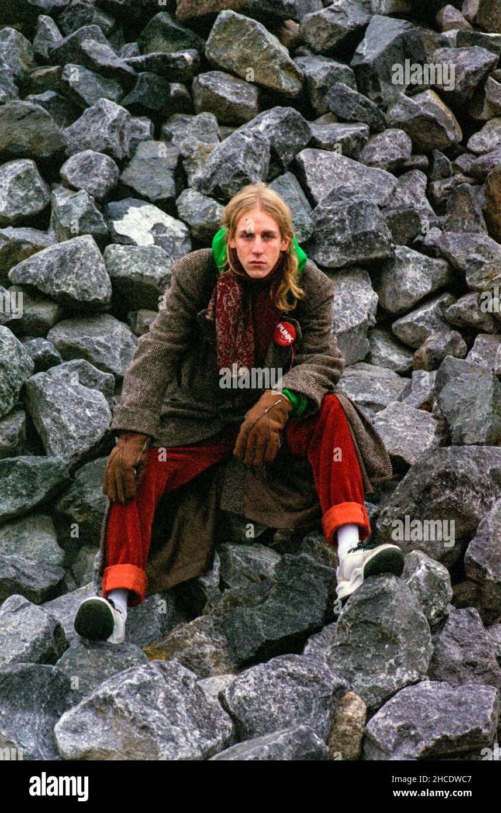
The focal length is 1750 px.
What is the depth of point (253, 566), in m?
7.770
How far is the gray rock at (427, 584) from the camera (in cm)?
707.4
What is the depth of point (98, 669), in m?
6.293
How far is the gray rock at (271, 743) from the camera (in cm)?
530.1
